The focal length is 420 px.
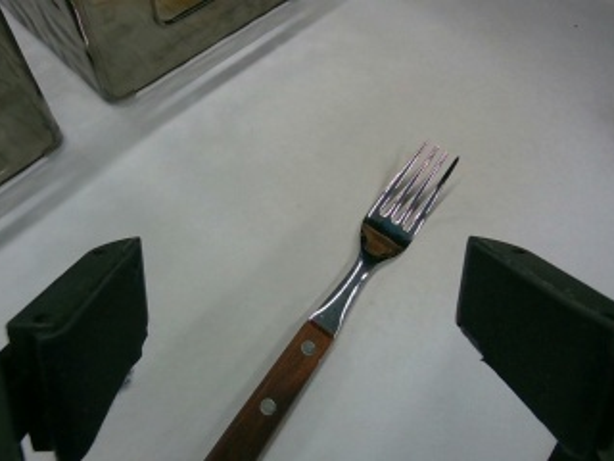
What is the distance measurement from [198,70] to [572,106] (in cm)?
22.3

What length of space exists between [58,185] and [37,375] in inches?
6.06

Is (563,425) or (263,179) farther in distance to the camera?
(263,179)

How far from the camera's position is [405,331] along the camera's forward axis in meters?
0.18

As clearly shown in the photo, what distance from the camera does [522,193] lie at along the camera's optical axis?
0.23m

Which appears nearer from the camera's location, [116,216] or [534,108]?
[116,216]

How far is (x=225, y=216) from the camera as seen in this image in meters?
0.19

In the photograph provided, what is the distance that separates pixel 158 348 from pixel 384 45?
0.718 ft

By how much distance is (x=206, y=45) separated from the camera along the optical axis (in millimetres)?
231

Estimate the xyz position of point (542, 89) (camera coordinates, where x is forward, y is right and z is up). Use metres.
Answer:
(0.266, 0.143, 0.086)

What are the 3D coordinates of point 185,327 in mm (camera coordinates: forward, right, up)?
(168, -50, -40)

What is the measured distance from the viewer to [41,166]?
188 mm

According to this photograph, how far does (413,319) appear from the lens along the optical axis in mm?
186

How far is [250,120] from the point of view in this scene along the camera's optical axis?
221 millimetres

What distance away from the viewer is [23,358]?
2.34 inches

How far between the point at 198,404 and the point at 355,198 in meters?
0.12

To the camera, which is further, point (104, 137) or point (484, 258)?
point (104, 137)
